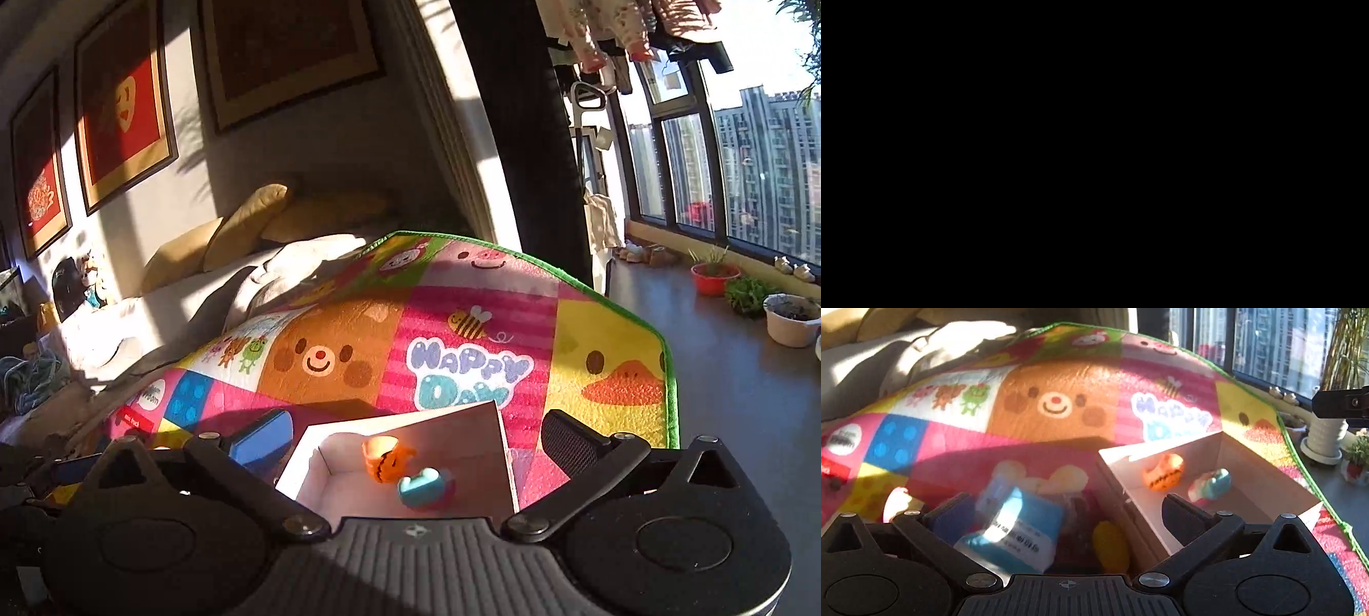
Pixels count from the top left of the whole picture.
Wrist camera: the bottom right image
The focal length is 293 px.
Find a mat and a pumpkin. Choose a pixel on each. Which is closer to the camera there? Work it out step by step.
Mat: at (1051, 405), depth ≈ 45.6 cm
Pumpkin: at (1164, 471), depth ≈ 34.7 cm
Compare the depths: 34.7 < 45.6
Answer: pumpkin
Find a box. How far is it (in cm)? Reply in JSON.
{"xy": [1243, 475], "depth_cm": 33.8}
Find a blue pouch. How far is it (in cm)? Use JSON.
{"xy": [1015, 530], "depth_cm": 24.7}
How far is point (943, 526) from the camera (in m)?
0.10
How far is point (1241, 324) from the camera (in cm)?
234.7
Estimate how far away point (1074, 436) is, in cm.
43.8
